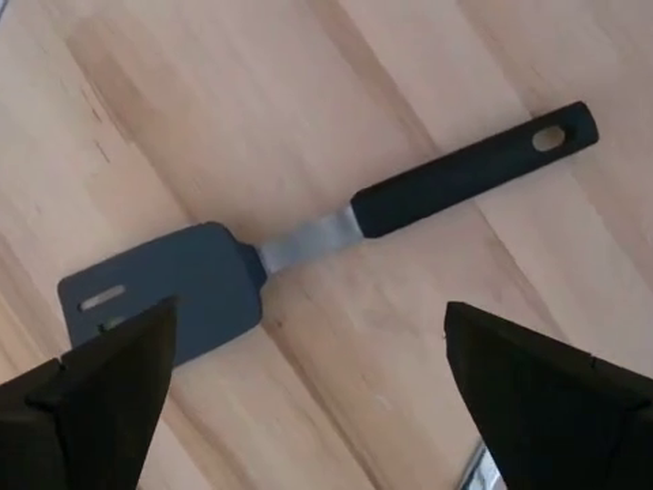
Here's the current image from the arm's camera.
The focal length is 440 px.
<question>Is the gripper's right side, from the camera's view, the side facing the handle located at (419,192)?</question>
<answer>yes</answer>
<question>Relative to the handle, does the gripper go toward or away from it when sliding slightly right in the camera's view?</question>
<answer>toward</answer>
